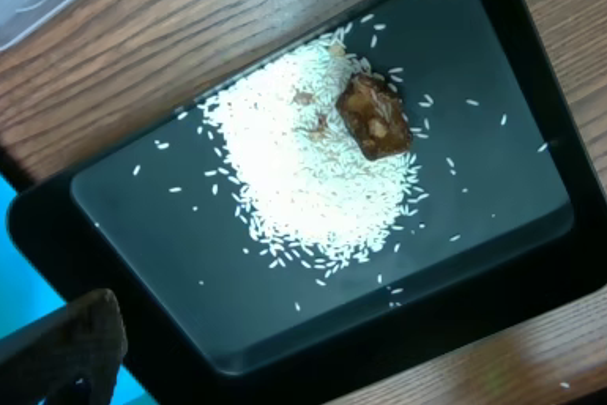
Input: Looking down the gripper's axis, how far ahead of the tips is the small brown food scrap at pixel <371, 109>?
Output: ~16.1 centimetres.
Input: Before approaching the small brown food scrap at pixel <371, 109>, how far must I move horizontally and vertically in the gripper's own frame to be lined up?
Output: 0.2 centimetres to the right, 2.3 centimetres down.
